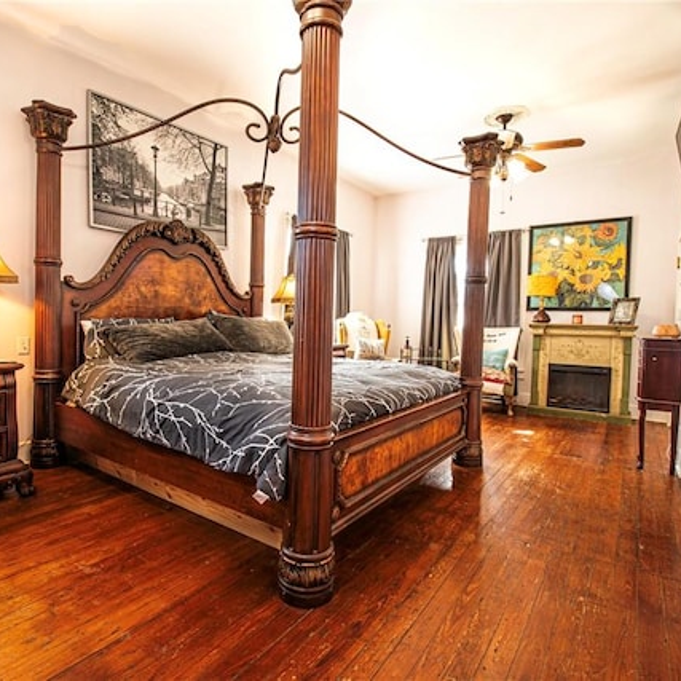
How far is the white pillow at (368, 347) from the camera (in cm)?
557.4
